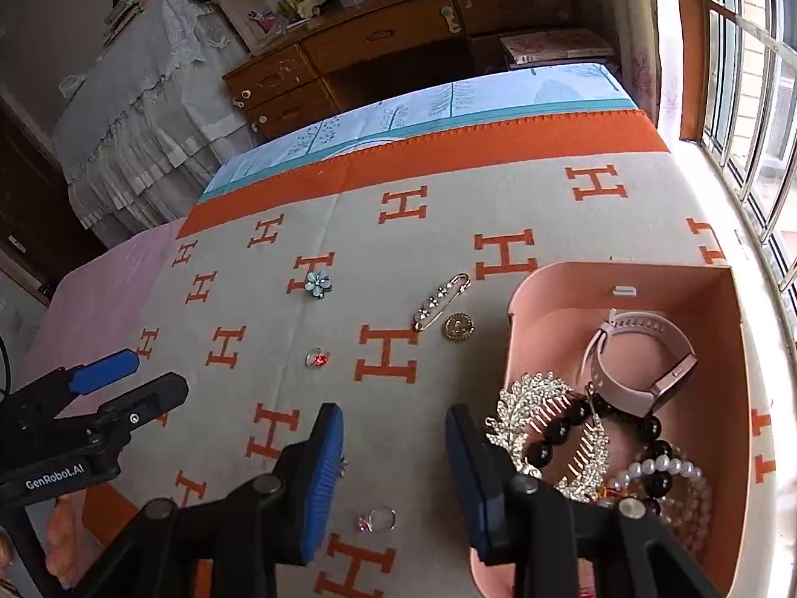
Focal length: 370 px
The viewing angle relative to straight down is 40°.
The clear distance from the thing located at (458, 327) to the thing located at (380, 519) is 11 centimeters.
